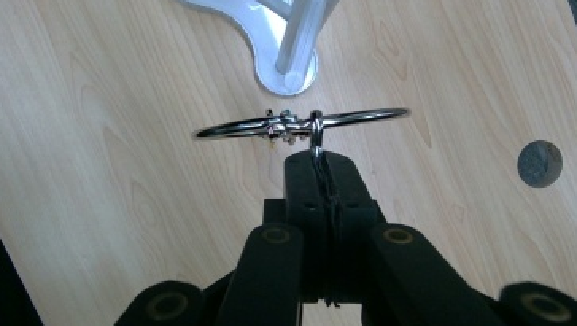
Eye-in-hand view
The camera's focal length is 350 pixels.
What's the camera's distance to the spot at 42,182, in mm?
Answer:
318 millimetres
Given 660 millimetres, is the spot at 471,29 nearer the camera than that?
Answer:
yes
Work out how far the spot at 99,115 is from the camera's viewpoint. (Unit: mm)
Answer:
318 millimetres
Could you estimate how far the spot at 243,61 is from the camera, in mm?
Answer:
327 millimetres
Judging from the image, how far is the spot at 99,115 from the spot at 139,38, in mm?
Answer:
80 millimetres
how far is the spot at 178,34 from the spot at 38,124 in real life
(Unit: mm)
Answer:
153 millimetres
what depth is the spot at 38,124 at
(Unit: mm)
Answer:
313 millimetres
